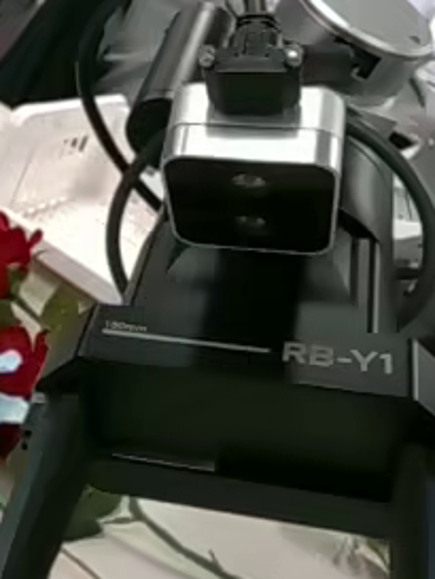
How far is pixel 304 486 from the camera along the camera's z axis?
283mm

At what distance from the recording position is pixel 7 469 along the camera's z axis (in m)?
0.52

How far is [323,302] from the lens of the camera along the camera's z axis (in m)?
0.29

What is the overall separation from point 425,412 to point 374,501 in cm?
3.9

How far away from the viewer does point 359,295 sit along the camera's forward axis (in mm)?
294

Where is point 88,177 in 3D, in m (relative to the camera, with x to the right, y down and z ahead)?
(-0.150, -0.131, 0.952)

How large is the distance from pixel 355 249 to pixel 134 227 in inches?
25.33

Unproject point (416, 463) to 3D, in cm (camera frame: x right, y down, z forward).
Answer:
(5.9, 5.2, 26.4)

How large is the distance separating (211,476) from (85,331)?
6.4 centimetres

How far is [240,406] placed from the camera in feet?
0.89

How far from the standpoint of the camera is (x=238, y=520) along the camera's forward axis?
605mm

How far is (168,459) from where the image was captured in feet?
0.95

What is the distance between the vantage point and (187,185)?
10.24 inches

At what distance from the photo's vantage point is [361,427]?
268 mm

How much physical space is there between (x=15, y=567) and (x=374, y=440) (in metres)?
0.12

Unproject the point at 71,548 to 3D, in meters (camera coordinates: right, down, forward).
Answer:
(-0.086, 0.152, 0.493)

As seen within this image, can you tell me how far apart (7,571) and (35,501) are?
2.2 centimetres

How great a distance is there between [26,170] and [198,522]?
1.277 feet
